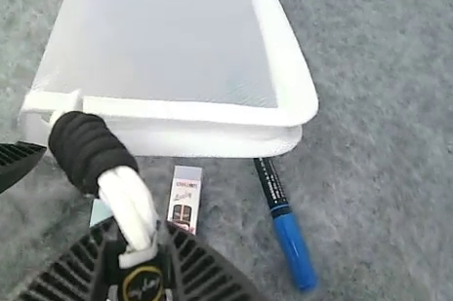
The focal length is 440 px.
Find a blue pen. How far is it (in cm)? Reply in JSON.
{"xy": [286, 227], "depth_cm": 23.8}
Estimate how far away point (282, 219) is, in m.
0.241
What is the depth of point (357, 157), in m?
0.272
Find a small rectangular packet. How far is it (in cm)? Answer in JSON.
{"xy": [185, 200], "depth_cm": 23.8}
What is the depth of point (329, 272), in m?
0.240
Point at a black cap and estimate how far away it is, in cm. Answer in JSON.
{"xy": [86, 147], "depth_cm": 12.2}
